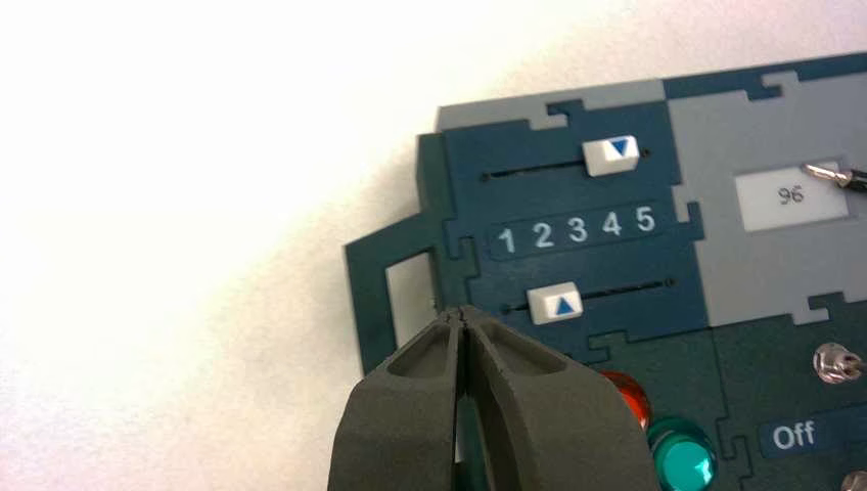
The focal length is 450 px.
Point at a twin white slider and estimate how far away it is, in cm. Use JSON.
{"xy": [611, 153], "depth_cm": 17.3}
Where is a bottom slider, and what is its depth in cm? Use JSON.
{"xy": [555, 303], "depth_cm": 16.8}
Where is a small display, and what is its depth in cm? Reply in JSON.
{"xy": [789, 197], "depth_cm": 19.3}
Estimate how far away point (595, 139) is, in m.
0.189
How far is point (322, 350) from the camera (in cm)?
26.3
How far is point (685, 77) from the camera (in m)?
0.193
